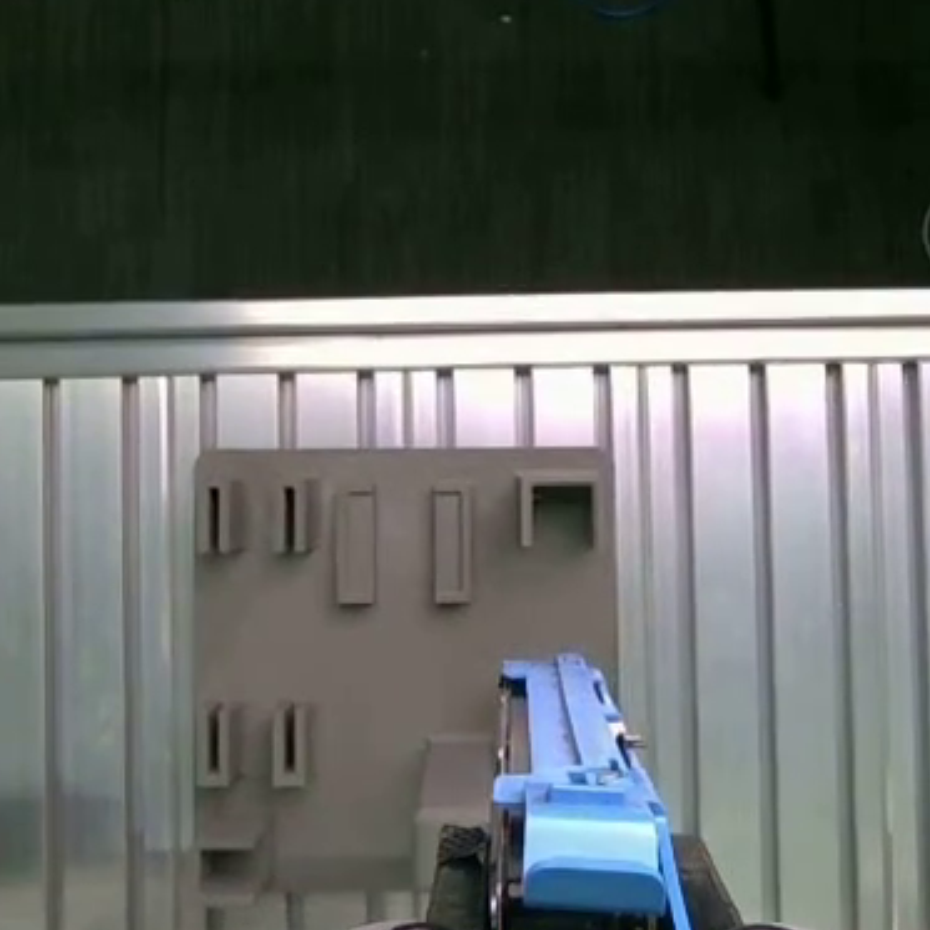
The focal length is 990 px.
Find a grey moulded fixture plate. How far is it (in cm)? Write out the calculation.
Position in the image: (367, 597)
Opposite edges: (406, 450), (406, 886)
Span in the image = 886 − 450 = 436 px
Actual span ≈ 21.5 cm
Distance from the camera = focal length × actual span / span in the image = 990 × 21.5 / 436 = 48.8 cm
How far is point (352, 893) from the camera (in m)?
0.489
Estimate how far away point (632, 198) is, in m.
1.329
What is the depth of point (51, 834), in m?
0.487
